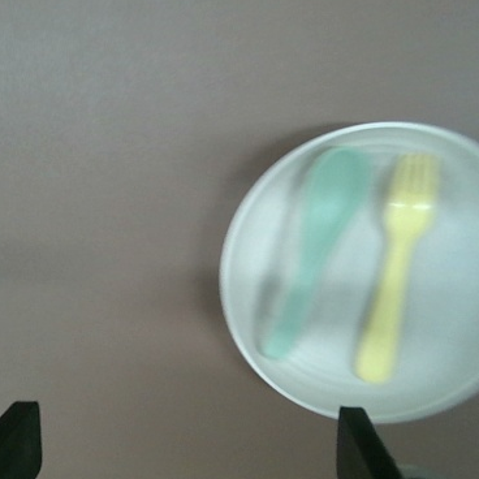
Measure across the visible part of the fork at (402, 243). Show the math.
Physical size ~ 15.8 cm
Opposite edges: (376, 383), (420, 154)
Size in pixels = sqrt((420 - 376)**2 + (383 - 154)**2) = 233 px
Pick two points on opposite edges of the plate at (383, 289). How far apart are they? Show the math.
Physical size ~ 20.2 cm
Opposite edges: (383, 123), (383, 422)
Size in pixels = 422 - 123 = 299 px
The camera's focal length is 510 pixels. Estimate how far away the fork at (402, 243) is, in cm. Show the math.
Distance = focal length * physical size / size in pixels = 510 * 15.8 / 233 = 34.6 cm
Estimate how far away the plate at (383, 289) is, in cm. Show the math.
Distance = focal length * physical size / size in pixels = 510 * 20.2 / 299 = 34.5 cm
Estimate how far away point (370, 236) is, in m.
0.333
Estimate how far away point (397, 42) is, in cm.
30.8
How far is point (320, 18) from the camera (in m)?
0.307
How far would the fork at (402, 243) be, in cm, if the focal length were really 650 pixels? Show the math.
Distance = focal length * physical size / size in pixels = 650 * 15.8 / 233 = 44.1 cm
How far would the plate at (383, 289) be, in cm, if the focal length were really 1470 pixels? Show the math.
Distance = focal length * physical size / size in pixels = 1470 * 20.2 / 299 = 99.3 cm
